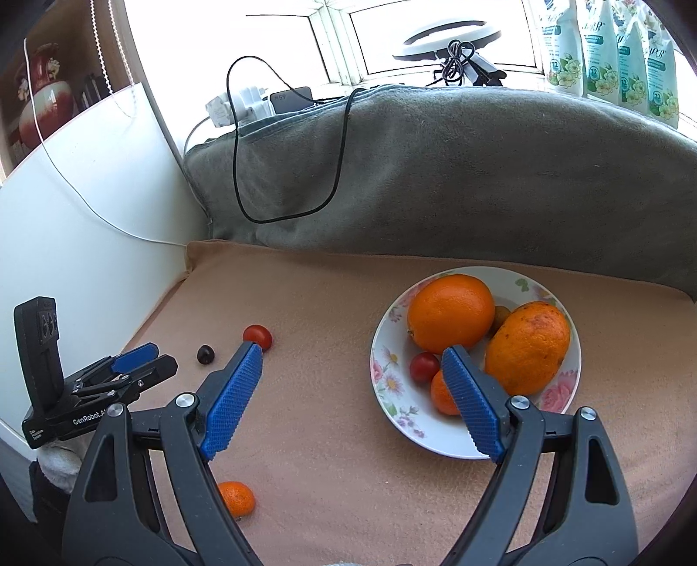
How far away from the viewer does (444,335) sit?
0.187 metres

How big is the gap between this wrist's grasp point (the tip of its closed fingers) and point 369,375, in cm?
11.5

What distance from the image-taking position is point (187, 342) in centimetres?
32.0

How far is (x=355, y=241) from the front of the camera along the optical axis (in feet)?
0.986

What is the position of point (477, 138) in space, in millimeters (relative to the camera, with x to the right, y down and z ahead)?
(101, -108, 175)

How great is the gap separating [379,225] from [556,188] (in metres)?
0.178

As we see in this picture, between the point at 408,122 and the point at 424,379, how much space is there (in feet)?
0.686

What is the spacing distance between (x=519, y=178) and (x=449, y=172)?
0.203 ft

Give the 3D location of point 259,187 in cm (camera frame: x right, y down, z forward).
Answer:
(-11.7, -11.3, 32.2)

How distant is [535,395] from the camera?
15.3cm

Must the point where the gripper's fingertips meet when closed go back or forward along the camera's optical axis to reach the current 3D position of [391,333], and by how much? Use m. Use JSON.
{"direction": "forward", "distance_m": 0.097}

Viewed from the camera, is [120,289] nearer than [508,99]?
No

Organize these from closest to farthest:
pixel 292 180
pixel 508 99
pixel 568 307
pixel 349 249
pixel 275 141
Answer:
pixel 508 99, pixel 568 307, pixel 275 141, pixel 292 180, pixel 349 249

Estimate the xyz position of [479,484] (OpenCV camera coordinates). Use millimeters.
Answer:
(92, 150, 130)

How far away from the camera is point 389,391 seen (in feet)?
0.616

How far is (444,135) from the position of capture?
185mm

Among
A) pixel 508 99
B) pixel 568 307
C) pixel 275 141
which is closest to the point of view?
pixel 508 99

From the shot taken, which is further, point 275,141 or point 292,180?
point 292,180

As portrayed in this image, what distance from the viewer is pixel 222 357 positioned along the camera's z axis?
0.944ft

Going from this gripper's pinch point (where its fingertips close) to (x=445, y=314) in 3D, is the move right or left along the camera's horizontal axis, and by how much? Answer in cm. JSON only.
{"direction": "right", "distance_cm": 6.8}

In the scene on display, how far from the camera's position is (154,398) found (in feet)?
0.835

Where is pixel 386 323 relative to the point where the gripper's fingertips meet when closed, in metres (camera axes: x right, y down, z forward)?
(0.030, 0.006, 0.101)

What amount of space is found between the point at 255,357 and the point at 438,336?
13.6 cm

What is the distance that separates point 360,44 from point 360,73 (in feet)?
0.432

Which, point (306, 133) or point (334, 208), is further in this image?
point (334, 208)

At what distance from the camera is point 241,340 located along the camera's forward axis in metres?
0.300

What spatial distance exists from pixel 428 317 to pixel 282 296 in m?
0.204
